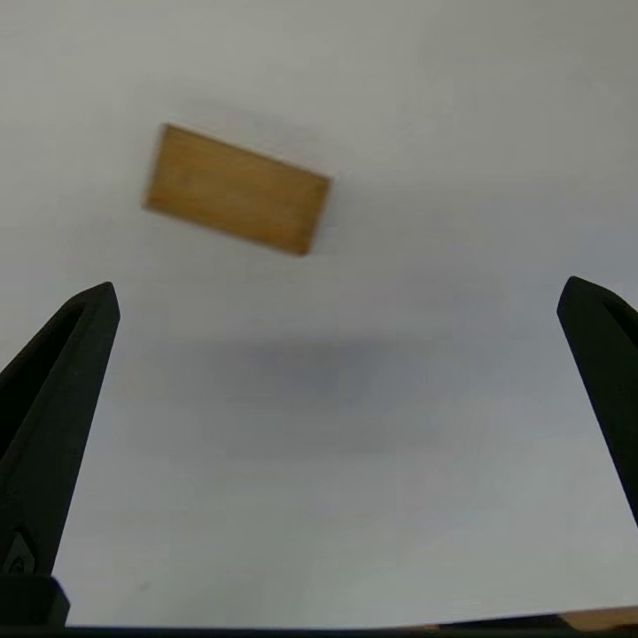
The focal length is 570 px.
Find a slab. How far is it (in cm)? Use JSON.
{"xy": [237, 189], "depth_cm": 20.4}
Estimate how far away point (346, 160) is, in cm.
22.2
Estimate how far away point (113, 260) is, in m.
0.22
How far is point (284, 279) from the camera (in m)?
0.23
